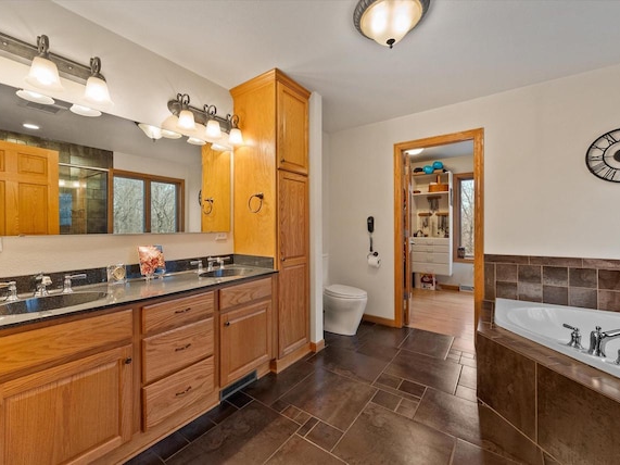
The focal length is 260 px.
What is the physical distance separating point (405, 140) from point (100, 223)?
10.1ft

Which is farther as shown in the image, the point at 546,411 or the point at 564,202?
the point at 564,202

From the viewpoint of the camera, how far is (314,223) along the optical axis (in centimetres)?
256

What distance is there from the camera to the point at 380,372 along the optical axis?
2.22 m

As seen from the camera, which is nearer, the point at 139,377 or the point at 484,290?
the point at 139,377

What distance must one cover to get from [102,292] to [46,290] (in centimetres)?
28

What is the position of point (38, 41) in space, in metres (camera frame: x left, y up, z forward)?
(1.48, 1.04, 1.41)

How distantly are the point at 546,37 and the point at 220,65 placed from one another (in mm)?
2363

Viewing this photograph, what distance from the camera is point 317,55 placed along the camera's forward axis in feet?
6.59

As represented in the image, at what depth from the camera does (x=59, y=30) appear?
1.52m

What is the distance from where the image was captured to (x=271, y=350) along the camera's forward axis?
2151 mm

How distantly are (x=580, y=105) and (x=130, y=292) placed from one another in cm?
371

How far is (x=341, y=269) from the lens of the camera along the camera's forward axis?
363 centimetres

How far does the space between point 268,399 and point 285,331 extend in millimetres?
531

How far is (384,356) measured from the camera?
2477 millimetres

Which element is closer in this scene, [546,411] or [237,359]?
[546,411]

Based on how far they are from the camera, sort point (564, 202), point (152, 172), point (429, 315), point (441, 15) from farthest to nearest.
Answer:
1. point (429, 315)
2. point (564, 202)
3. point (152, 172)
4. point (441, 15)

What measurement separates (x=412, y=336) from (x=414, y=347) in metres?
0.29

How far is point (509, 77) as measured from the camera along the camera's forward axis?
2342 millimetres

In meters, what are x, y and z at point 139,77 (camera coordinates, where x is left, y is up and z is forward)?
(1.23, 1.11, 1.87)

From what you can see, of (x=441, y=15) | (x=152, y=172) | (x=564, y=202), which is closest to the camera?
(x=441, y=15)

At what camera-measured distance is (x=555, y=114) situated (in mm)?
2374

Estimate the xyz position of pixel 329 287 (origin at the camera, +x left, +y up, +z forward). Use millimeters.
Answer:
(-231, -668, 3198)
